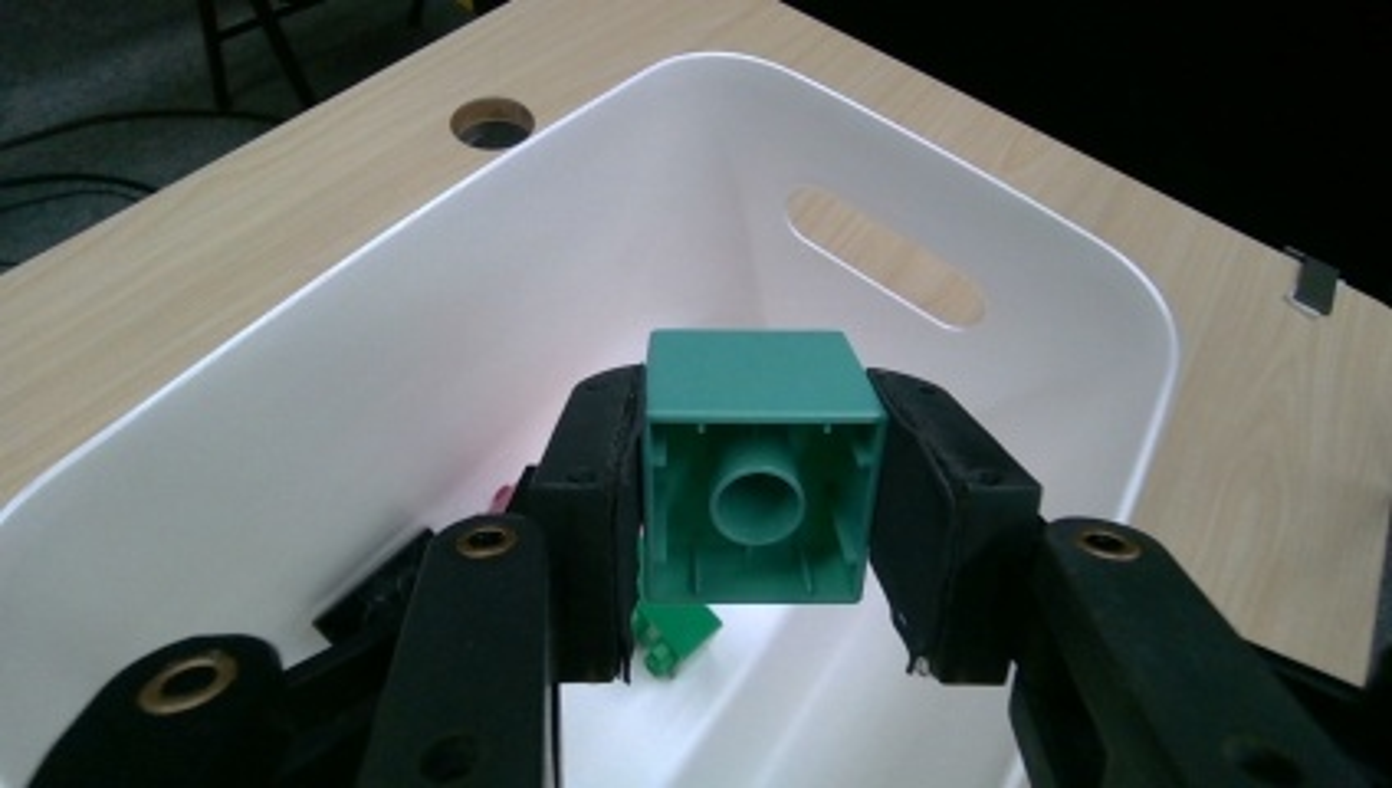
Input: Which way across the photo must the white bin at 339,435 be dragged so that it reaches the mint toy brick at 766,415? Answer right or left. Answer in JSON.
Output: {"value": "right"}
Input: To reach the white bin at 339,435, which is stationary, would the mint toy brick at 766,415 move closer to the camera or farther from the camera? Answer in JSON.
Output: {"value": "farther"}
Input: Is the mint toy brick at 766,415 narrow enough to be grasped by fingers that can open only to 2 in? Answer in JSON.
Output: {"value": true}
